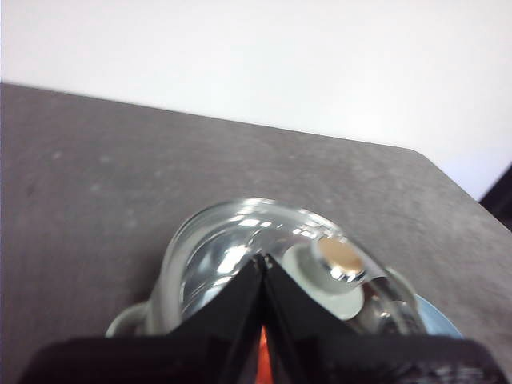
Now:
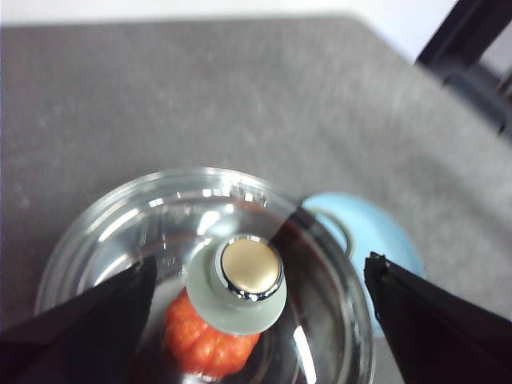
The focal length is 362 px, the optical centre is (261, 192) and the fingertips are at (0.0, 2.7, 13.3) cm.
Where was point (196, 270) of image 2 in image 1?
[292, 259]
